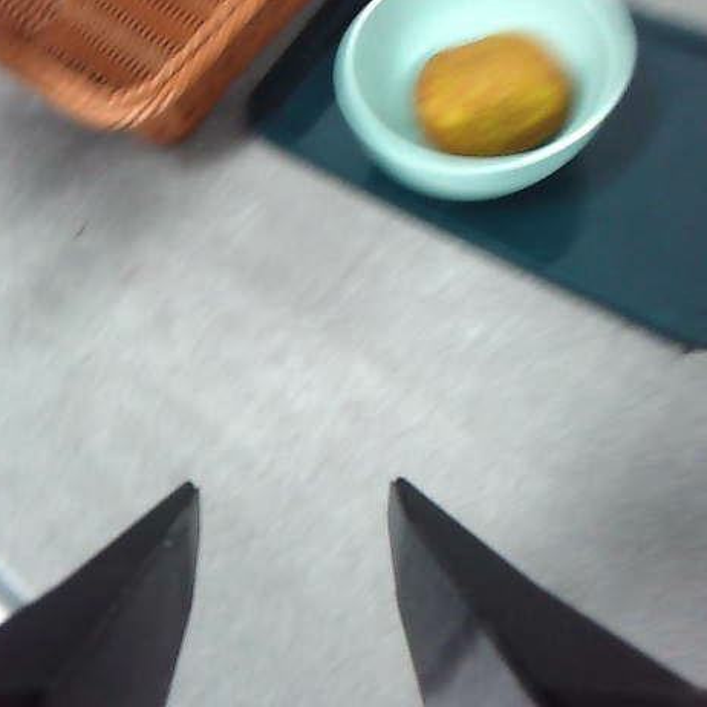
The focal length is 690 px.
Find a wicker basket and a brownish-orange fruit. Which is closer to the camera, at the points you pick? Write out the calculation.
Wicker basket: pixel (127, 49), depth ~ 41.6 cm
Brownish-orange fruit: pixel (495, 94), depth ~ 30.7 cm
Compare the depths: 30.7 < 41.6
Answer: brownish-orange fruit
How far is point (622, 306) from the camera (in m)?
0.30
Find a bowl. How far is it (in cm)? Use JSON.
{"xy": [429, 11], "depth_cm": 34.0}
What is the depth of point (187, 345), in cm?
34.2
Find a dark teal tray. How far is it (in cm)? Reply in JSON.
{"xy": [651, 225], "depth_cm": 31.7}
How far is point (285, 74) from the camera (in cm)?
39.4
